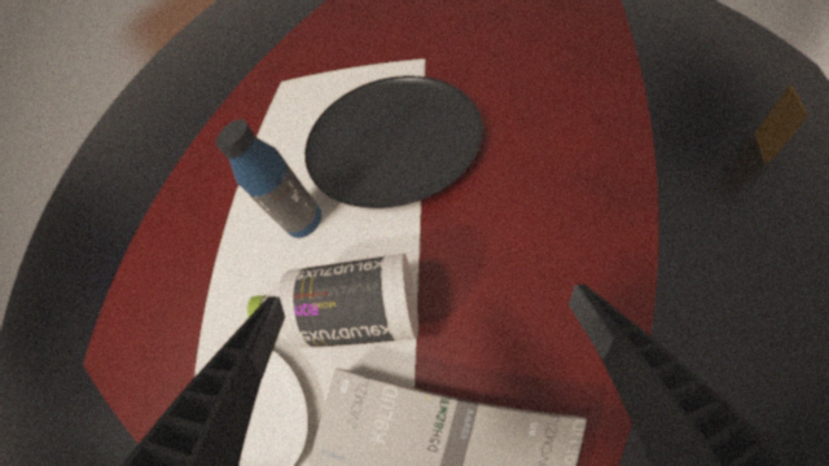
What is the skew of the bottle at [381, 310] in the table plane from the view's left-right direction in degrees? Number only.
6
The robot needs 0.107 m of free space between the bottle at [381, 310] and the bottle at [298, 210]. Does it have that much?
No.
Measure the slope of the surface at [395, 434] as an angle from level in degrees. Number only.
0
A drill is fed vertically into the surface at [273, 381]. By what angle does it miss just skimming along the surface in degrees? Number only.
88
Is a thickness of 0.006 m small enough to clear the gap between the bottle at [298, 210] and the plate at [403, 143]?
Yes.
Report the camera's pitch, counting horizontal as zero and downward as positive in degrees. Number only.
62
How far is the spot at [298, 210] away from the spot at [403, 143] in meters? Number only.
0.146
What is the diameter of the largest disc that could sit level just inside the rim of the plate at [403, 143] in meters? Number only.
0.210
